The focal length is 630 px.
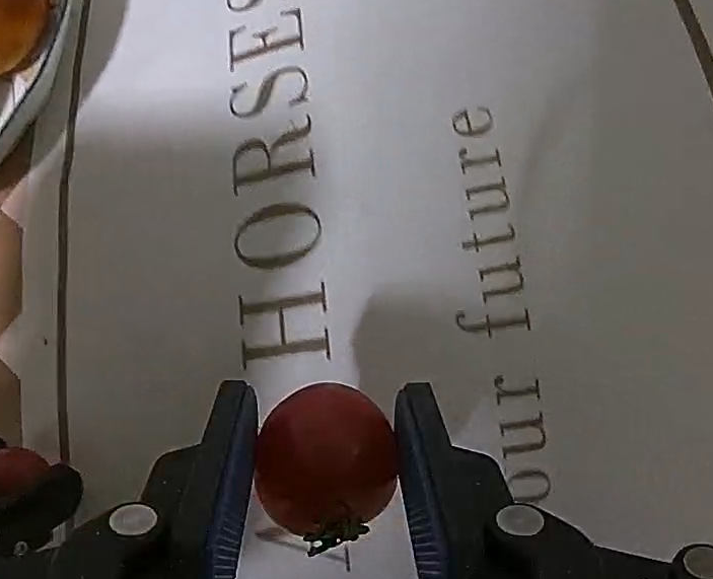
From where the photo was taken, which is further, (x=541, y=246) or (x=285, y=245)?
(x=285, y=245)

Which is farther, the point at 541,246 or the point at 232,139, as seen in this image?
the point at 232,139

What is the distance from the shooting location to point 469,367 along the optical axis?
6.34 inches

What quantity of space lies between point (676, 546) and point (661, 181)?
0.10 meters

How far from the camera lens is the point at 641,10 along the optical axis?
161mm

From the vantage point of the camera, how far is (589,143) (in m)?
0.16

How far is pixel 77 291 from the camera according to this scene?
20.7 centimetres

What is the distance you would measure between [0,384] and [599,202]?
0.714 ft

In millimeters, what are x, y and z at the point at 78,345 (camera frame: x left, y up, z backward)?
(96, -21, -202)

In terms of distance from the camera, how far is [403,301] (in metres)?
0.17

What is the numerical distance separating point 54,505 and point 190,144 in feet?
0.41

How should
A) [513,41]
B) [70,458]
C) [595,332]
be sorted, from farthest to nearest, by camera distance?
[70,458] → [513,41] → [595,332]

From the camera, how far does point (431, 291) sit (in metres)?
0.17

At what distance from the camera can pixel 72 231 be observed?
0.21m

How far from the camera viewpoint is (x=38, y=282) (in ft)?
0.70

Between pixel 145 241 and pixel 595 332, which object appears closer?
pixel 595 332

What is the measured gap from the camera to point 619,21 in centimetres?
16.3

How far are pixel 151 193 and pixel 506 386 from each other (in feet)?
0.43

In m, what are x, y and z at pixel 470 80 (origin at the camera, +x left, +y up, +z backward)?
(-0.034, 0.061, -0.175)

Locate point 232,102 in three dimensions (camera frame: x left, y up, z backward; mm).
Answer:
(41, 62, -200)

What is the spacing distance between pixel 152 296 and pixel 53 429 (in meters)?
0.06

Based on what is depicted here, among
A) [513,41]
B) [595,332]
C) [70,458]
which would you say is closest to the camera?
[595,332]

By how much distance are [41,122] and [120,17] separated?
0.180 ft
